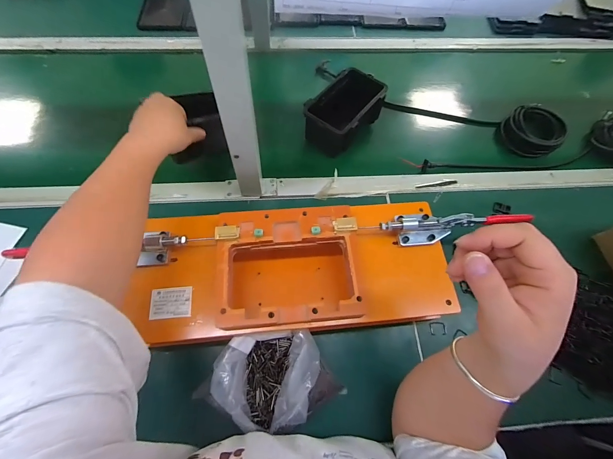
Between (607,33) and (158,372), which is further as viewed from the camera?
(607,33)

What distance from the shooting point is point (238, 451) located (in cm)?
28.7

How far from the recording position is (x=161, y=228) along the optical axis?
0.451m

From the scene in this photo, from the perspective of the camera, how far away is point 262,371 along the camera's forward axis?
405 mm

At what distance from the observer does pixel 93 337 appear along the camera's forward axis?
0.244 metres

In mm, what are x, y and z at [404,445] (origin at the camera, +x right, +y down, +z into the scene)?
(117, 257, 342)

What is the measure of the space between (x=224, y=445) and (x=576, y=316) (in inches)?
21.59

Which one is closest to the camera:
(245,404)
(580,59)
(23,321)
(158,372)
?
(23,321)

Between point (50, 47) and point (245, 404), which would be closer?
point (245, 404)

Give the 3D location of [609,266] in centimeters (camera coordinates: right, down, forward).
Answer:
(54.0, 6.7, 51.1)

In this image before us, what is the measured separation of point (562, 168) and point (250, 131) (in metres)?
0.632

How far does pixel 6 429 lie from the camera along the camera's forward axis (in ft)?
0.600

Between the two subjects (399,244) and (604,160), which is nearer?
(399,244)

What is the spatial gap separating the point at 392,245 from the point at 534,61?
2.825ft

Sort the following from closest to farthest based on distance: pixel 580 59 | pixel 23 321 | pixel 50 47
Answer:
pixel 23 321 < pixel 50 47 < pixel 580 59

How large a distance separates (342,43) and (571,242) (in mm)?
683

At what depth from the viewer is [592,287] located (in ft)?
1.617

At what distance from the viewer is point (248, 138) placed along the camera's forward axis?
419mm

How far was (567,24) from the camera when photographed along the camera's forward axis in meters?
0.779

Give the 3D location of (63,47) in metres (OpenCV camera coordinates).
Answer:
(-0.603, -0.451, 0.712)

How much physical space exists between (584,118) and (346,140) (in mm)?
596

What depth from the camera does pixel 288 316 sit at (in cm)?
36.8

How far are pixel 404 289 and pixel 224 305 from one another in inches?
10.12
